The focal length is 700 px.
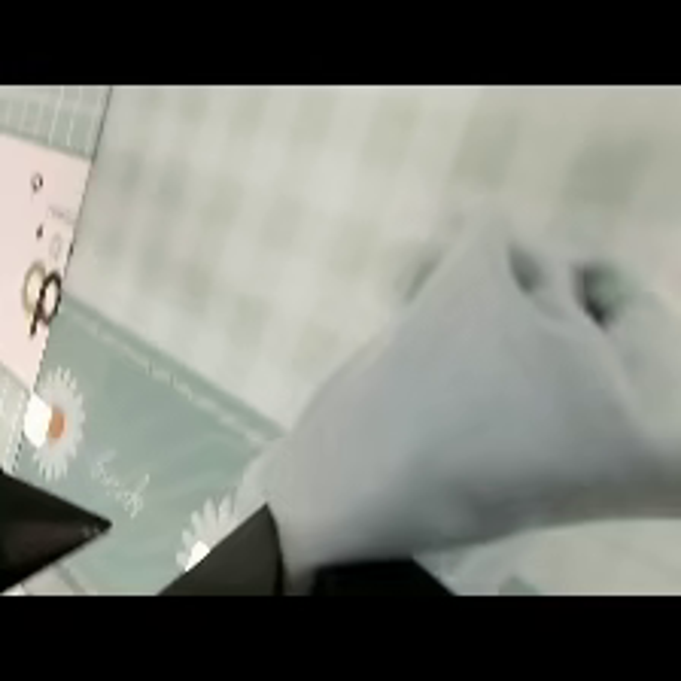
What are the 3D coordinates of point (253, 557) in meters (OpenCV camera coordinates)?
(-0.009, 0.038, 0.148)

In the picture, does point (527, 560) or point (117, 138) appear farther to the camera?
point (117, 138)

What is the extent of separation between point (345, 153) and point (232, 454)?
25.2cm

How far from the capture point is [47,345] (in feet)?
2.657

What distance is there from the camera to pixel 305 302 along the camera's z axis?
0.530 m

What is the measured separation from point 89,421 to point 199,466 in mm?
191

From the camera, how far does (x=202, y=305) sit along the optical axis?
62.1 cm

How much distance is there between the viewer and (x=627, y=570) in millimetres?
358

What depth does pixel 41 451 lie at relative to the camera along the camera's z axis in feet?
2.618

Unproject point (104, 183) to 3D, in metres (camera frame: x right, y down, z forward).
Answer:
(-0.204, -0.209, 0.746)

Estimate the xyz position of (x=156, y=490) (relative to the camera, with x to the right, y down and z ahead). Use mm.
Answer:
(-129, 104, 644)

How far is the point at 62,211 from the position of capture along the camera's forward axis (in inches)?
31.49

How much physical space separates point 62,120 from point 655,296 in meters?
0.700

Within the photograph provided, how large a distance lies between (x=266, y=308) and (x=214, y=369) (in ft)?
0.258

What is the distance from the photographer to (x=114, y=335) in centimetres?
72.0

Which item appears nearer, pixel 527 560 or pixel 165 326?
pixel 527 560

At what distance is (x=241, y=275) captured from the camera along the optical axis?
58.3cm

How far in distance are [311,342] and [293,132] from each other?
0.166m

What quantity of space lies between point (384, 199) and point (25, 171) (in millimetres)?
574

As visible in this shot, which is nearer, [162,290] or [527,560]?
[527,560]

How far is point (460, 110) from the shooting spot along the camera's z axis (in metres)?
0.437
